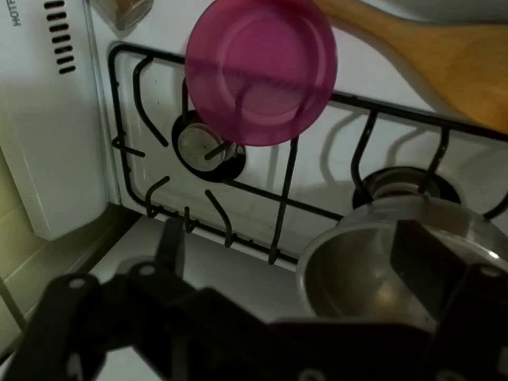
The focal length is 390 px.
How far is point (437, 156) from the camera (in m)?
0.320
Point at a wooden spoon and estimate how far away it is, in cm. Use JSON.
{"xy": [454, 58], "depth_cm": 27.2}
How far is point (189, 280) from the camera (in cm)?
55.9
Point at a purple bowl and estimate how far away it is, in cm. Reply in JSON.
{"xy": [264, 74], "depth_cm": 35.7}
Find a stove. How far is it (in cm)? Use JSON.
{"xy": [290, 228], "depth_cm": 45.7}
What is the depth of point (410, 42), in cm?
27.9
